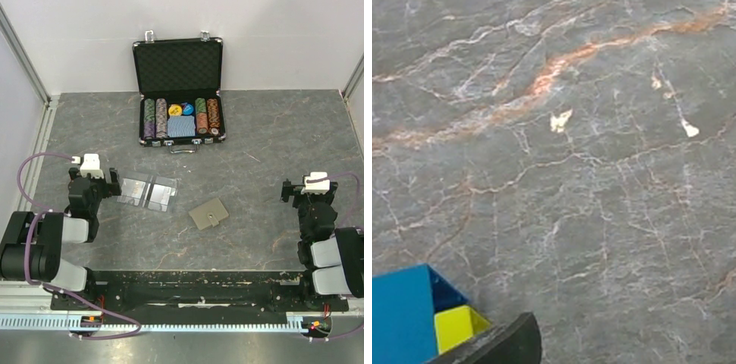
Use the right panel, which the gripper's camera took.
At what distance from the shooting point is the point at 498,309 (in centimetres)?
21.5

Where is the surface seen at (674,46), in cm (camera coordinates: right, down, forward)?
(4.6, -5.2, 25.2)

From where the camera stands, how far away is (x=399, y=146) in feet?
0.843

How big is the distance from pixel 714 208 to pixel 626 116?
50mm

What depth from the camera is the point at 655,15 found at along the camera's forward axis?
26.2 cm

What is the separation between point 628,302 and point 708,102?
0.082m

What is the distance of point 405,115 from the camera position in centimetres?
26.4

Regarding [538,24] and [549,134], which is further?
[538,24]

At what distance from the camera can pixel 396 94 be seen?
0.884 ft

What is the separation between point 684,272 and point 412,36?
14.8 cm

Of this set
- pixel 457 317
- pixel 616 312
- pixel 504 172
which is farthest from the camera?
pixel 504 172

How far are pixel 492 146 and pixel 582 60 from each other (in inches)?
1.89

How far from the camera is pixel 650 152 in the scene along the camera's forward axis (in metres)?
0.231

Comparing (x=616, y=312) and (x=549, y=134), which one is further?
(x=549, y=134)

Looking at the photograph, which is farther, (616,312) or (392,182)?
(392,182)

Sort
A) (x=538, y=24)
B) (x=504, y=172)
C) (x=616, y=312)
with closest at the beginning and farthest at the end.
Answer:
1. (x=616, y=312)
2. (x=504, y=172)
3. (x=538, y=24)

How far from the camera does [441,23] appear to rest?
28.3cm

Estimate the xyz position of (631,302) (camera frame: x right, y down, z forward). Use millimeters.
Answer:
(24, 38, 205)

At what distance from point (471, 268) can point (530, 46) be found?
9.3cm

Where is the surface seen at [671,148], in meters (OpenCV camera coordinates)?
(0.042, -0.013, 0.230)

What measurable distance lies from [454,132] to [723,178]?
99 millimetres

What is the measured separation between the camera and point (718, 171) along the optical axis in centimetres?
22.1

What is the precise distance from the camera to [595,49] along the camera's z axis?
0.852 ft
